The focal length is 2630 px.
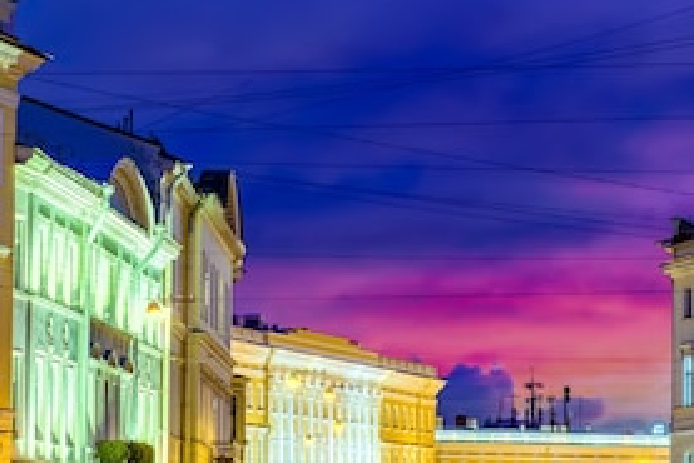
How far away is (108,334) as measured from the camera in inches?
2776

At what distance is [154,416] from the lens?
261 ft

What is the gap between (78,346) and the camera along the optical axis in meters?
65.9

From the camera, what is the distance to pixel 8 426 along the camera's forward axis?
55.4m

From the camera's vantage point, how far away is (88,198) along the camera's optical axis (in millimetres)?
65833

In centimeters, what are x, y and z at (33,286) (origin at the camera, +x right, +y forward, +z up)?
(-718, 6022, -126)

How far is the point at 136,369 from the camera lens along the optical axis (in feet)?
246

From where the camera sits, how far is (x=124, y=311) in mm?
74025

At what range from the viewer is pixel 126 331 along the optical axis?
73.8 m

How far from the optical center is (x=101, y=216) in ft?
222
